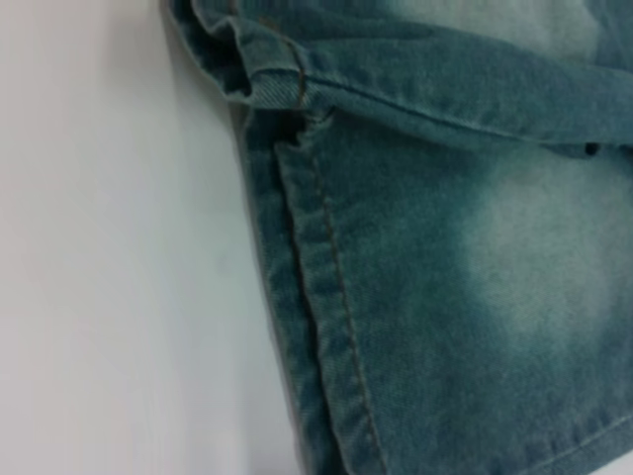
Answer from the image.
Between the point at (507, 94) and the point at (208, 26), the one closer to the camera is the point at (208, 26).
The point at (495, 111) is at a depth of 22.6 cm.
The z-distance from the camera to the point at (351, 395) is 20.2 cm.
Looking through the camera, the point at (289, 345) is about 19.2 cm away.
